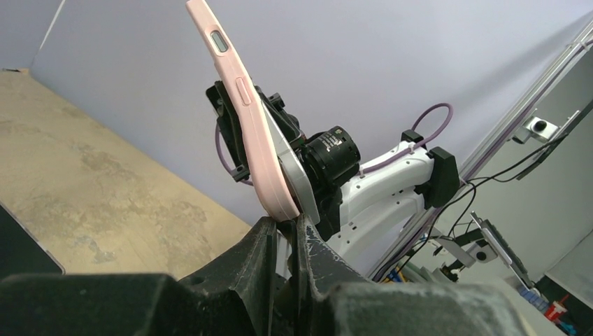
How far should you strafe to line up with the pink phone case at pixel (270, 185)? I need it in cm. left by 0.6
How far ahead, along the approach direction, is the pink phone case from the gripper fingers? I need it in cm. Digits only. 0.8
